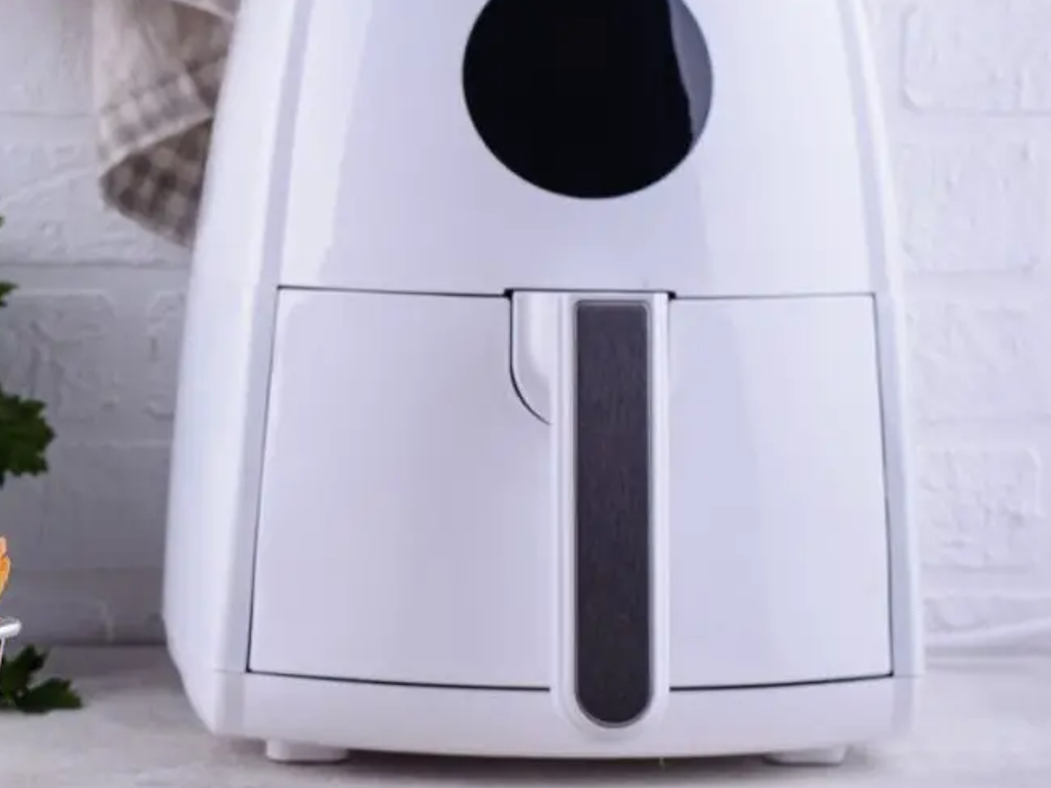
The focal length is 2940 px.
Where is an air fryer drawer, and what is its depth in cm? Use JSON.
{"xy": [401, 499], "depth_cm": 109.7}
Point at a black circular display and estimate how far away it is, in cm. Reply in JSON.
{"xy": [586, 76], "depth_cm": 110.1}
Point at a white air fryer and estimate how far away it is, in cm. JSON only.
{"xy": [546, 340], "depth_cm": 108.8}
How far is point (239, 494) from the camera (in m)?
1.114
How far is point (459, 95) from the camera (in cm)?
110.2
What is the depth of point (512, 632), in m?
1.095
